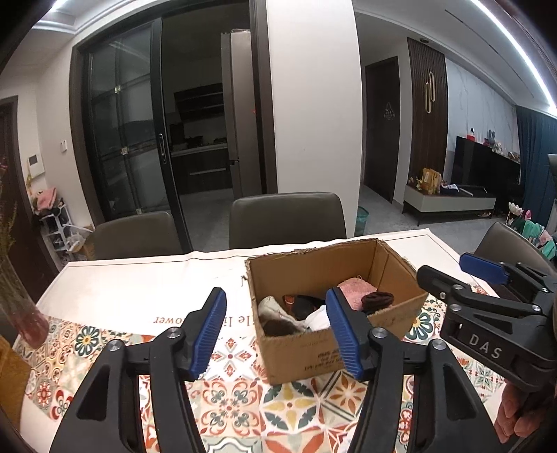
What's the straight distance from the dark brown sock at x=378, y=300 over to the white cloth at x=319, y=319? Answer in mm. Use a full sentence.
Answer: The vector from the dark brown sock at x=378, y=300 to the white cloth at x=319, y=319 has a length of 93 mm.
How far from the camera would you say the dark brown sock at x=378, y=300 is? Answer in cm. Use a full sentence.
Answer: Relative to the camera, the dark brown sock at x=378, y=300 sits at a depth of 26.5 cm.
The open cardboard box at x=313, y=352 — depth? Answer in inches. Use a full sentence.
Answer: The depth of the open cardboard box at x=313, y=352 is 9.0 in.
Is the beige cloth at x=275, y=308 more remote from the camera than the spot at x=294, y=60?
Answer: No
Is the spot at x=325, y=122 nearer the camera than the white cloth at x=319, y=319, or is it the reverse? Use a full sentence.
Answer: Of the white cloth at x=319, y=319 and the spot at x=325, y=122, the one nearer the lens is the white cloth at x=319, y=319.
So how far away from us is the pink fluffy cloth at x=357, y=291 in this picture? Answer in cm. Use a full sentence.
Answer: Measured from the camera, the pink fluffy cloth at x=357, y=291 is 34.1 cm away.
